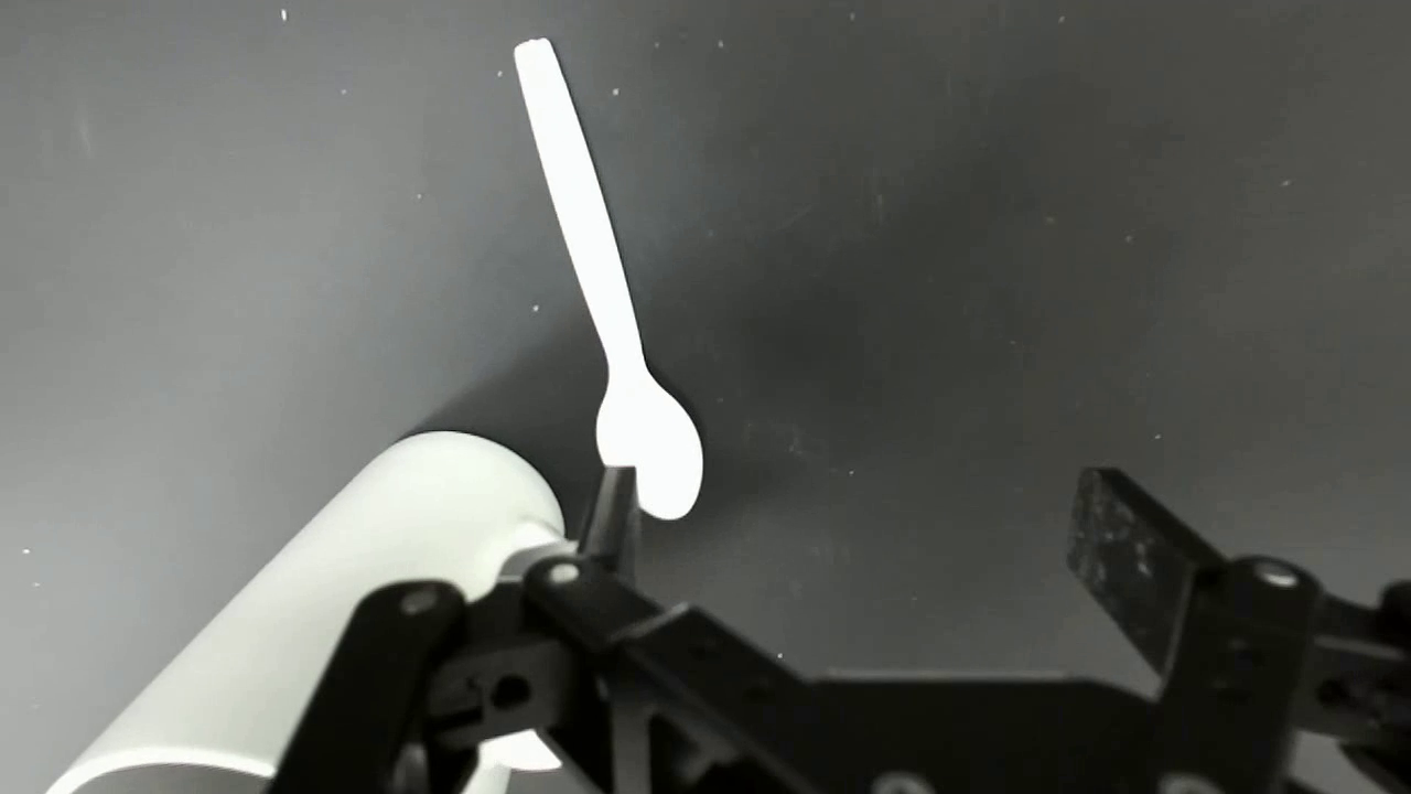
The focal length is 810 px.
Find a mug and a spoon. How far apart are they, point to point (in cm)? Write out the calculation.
Mug: pixel (374, 543), depth ≈ 19.7 cm
Spoon: pixel (589, 247), depth ≈ 22.8 cm
Gap across the image ≈ 9.1 cm
Depth gap = 22.8 - 19.7 = 3.1 cm
Straight-line distance = √(gap across the image² + depth gap²) = √(9.1² + 3.1²) = 9.6 cm
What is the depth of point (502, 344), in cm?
24.3
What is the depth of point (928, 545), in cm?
26.7
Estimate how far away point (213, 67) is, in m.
0.213
